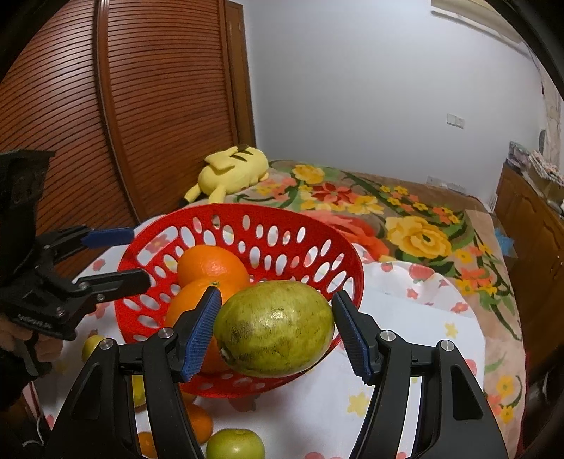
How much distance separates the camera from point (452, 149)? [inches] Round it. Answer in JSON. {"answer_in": 51}
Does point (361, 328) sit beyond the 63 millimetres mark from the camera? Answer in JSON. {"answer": true}
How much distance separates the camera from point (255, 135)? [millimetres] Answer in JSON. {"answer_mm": 2219}
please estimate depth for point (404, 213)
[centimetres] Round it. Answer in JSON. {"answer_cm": 88}
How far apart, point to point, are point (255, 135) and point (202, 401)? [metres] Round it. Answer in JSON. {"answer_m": 2.41}
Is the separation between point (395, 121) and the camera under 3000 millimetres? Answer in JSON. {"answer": true}
